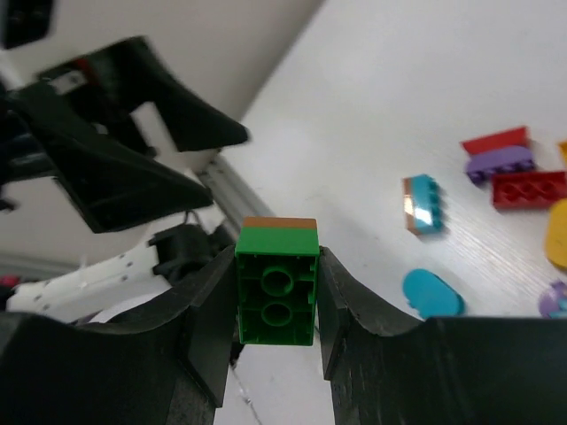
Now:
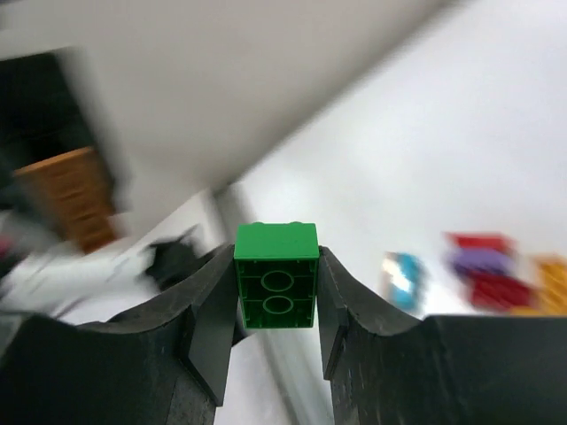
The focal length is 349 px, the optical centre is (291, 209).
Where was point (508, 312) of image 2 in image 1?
[542, 206]
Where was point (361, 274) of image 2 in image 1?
[373, 212]
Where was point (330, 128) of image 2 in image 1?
[303, 66]
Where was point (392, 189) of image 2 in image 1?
[387, 113]
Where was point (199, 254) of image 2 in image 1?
[205, 234]
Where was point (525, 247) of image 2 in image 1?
[545, 134]
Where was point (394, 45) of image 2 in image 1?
out of view
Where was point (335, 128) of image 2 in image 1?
[308, 65]
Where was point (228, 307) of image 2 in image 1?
on the gripper
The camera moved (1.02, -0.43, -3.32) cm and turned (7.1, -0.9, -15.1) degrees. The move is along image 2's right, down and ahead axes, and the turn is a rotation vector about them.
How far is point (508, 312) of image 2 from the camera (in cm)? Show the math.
Match in image 1: (542, 206)
Lens distortion: small
With the camera's turn undone = (542, 206) rotated by (-7.1, 0.9, 15.1) degrees = (541, 318)
Shift in x = 541 - 508 = 33 px
Pixels from centre = 541 - 291 = 250 px
Depth = (focal length * move right - pixels from centre * move ahead) / shift = (349 * 1.02 - 250 * (-3.32)) / 33 = (355.98 - (-830)) / 33 = 1185.98 / 33 = 35.9 cm
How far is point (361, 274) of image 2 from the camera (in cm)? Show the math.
Match in image 1: (373, 212)
Lens distortion: small
With the camera's turn undone = (373, 212) rotated by (-7.1, 0.9, 15.1) degrees = (370, 278)
Shift in x = 370 - 361 = 9 px, too small to triangulate
Depth: about 48.3 cm
